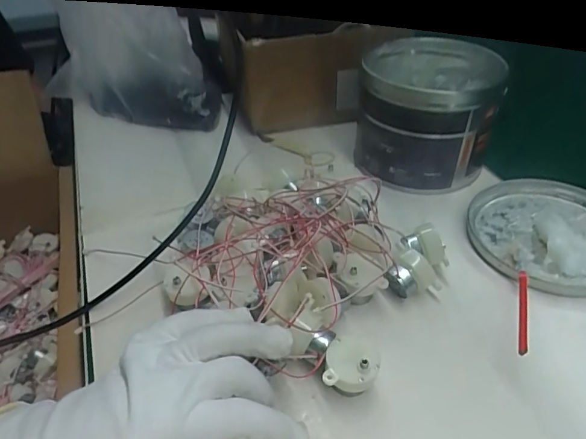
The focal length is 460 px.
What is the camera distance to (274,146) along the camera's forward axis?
1.634ft

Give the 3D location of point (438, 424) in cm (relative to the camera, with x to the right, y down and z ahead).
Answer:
(8.3, 11.8, 26.4)

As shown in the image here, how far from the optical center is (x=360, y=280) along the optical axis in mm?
317

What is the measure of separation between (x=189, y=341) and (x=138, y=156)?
0.35 meters

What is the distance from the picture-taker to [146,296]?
337mm

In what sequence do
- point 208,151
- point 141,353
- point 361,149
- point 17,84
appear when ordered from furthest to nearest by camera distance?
point 17,84 → point 208,151 → point 361,149 → point 141,353

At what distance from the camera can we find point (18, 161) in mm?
620

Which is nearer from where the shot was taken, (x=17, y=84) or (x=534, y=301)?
(x=534, y=301)

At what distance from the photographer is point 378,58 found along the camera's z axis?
472mm

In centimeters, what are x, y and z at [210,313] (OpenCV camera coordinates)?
(-4.9, 5.6, 27.5)

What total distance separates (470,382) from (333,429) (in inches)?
3.49

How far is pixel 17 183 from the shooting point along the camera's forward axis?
627 mm

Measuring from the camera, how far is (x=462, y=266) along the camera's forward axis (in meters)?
0.35

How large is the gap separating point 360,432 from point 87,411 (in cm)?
14.7

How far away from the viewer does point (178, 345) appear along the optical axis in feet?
0.83

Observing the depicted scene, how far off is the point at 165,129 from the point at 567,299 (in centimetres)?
42.0

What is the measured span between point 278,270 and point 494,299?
0.15 metres

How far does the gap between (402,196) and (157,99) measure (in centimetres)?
28.7

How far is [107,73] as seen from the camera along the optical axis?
524 millimetres

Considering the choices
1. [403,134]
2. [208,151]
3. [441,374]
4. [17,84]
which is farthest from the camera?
[17,84]

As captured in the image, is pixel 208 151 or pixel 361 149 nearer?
pixel 361 149

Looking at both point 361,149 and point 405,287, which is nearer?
point 405,287

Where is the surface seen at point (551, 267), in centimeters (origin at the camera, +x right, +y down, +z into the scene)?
(20.0, 3.7, 35.7)
